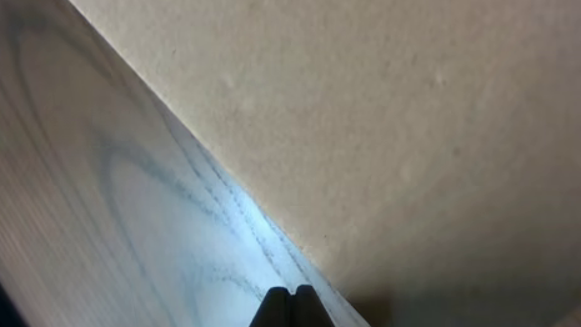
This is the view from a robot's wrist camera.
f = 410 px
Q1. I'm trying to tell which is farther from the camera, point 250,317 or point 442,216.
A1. point 250,317

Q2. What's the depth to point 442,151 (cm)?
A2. 6.7 centimeters

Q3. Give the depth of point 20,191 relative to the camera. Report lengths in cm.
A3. 28.7 centimeters

